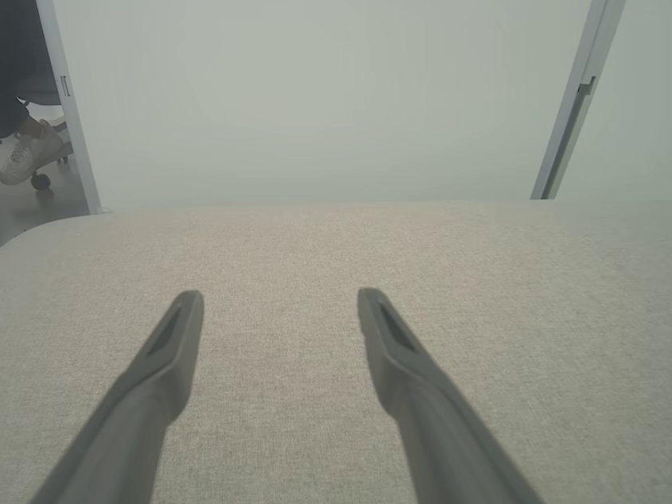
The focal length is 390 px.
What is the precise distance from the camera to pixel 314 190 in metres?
0.871

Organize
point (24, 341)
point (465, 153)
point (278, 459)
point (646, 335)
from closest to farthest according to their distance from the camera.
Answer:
point (278, 459) < point (24, 341) < point (646, 335) < point (465, 153)

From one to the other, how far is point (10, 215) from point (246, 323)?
1627 mm

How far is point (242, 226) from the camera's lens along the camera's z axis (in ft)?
1.523

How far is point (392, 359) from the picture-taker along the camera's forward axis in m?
0.080

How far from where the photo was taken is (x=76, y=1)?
2.068 feet

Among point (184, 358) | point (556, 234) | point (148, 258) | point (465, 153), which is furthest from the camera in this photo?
point (465, 153)

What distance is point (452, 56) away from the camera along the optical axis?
0.784 metres

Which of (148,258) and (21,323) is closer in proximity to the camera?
(21,323)

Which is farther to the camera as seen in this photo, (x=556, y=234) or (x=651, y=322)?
(x=556, y=234)

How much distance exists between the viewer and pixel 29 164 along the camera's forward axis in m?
1.499

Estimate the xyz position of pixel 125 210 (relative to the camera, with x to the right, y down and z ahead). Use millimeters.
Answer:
(-470, -95, 827)

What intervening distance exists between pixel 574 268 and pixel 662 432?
0.179 metres

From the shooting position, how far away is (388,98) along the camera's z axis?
0.803 metres

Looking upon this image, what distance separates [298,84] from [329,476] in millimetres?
711

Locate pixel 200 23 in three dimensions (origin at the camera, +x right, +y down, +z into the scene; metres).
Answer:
(-0.239, -0.406, 0.681)

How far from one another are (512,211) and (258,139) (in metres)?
0.499

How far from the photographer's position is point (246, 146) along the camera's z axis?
2.628 ft

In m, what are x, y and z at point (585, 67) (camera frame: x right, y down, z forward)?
(0.489, -0.364, 0.834)

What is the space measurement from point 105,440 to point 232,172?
81.2 centimetres

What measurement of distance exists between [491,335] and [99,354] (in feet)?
0.967

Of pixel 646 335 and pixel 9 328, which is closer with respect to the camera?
pixel 9 328

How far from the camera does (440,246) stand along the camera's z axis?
42.8 centimetres
